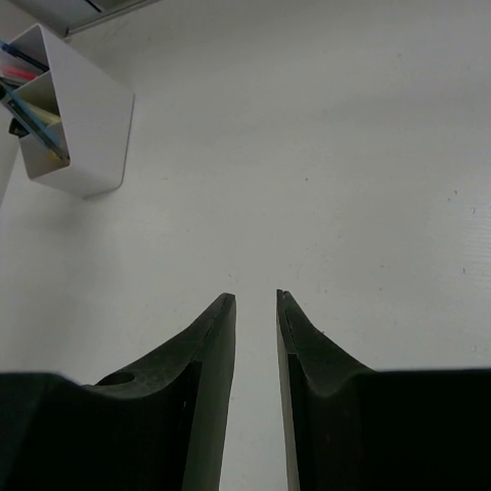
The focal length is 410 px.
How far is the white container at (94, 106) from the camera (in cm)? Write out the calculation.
Actual size ≈ 17.5 cm
Edge pixels: (70, 48), (83, 196)
Size in pixels = √((83 − 70)² + (196 − 48)²) = 149 px
Distance from the camera = focal length × actual size ÷ size in pixels = 410 × 17.5 ÷ 149 = 48.2 cm
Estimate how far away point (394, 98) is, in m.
0.340
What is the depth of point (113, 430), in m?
0.048
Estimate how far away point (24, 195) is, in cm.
64.7
